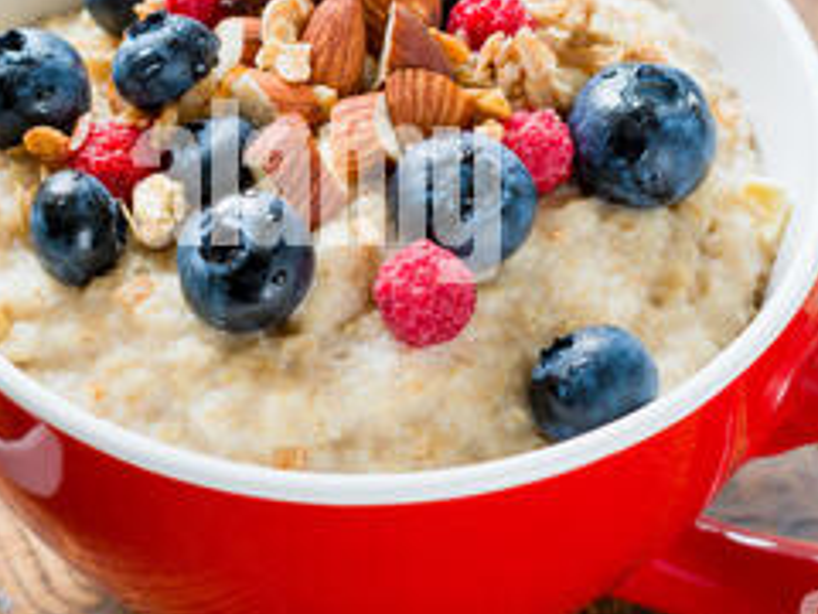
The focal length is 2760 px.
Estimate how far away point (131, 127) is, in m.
0.335
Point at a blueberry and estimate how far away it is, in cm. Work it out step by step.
Location: (642, 134)
Edge pixels: (604, 69), (679, 199)
Size in the image = √((679 − 604)² + (199 − 69)²) = 150 px
Actual size ≈ 1.8 cm
Depth = focal length × actual size / size in the image = 2760 × 1.8 / 150 = 33.1 cm
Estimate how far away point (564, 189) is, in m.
0.334
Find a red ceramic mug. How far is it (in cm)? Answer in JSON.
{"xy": [499, 509], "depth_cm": 30.5}
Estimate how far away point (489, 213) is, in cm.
31.8
